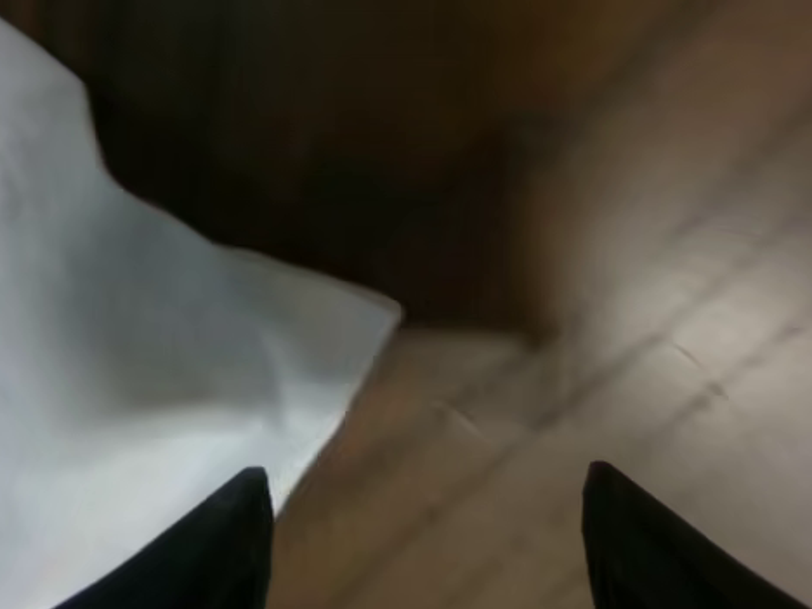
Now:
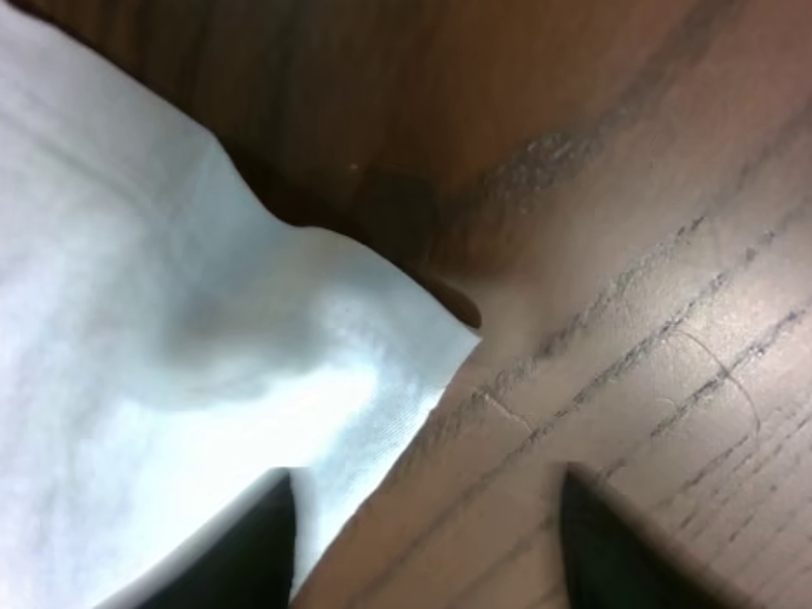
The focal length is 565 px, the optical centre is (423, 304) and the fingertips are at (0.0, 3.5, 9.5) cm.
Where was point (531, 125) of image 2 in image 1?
[506, 107]
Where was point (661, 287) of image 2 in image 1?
[651, 295]
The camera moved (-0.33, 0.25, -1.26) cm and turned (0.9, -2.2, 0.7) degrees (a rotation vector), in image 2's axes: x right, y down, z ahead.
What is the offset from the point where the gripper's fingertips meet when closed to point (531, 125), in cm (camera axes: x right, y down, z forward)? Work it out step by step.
Same point in image 1: (506, 107)
Lens distortion: small
Corrected for the turn = (506, 107) rotated by (-0.9, 2.2, -0.7) degrees = (525, 115)
Parallax in y = 115 - 125 = -10 px
Pixels from centre = 115 - 304 = -189 px
Depth = (focal length * move down - pixels from centre * move ahead) / parallax = (565 * 0.25 - (-189) * (-1.26)) / (-10) = (141.25 - 238.14) / (-10) = -96.89 / (-10) = 9.7 cm
Right of the camera = (x - centre x) * depth / focal length = (531 - 423) * 9.7 / 565 = 1.9 cm
Down from the camera = (y - centre y) * depth / focal length = (125 - 304) * 9.7 / 565 = -3.1 cm
From the fingertips = (right, down, depth) - fingertips = (1.9, -3.1, 9.7) - (0.0, 3.5, 9.5) = (1.9, -6.6, 0.2) cm
Is that point where the fingertips would close? no
